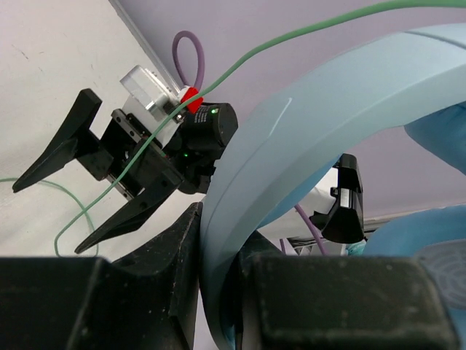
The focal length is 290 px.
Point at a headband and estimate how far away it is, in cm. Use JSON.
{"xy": [306, 138], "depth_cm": 7.4}
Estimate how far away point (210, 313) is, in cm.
10.1
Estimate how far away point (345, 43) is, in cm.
59.7
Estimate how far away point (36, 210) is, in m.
0.494
